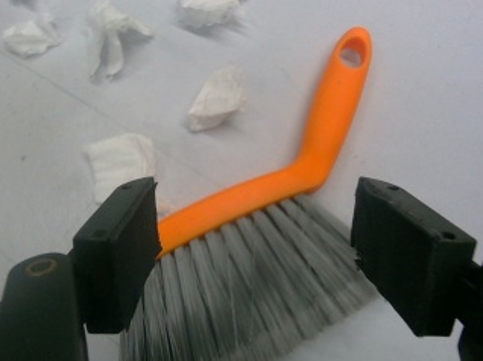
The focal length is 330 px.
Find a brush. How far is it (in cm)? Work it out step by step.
Pixel: (255, 279)
Endpoints: (234, 187), (358, 307)
Span in the image = √((358 − 234)² + (307 − 187)²) = 173 px
True span ≈ 8.1 cm
Depth = focal length × true span / span in the image = 330 × 8.1 / 173 = 15.5 cm
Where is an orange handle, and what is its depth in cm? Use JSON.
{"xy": [258, 193], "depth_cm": 16.4}
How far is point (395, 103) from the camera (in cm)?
20.0
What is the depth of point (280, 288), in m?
0.150
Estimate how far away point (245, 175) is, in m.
0.183
